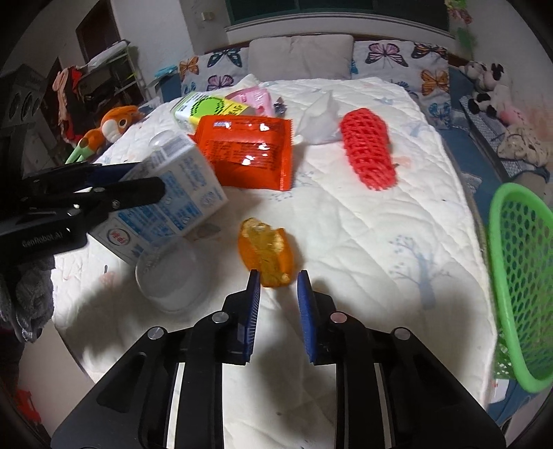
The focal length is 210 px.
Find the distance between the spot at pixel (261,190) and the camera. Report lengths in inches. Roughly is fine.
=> 8in
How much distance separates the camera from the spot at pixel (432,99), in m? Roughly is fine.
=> 0.73m
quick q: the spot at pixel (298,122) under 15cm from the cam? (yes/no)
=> no
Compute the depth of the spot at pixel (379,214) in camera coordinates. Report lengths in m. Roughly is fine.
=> 0.17m
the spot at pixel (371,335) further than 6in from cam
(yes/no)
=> no
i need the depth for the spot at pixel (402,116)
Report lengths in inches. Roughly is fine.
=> 11in
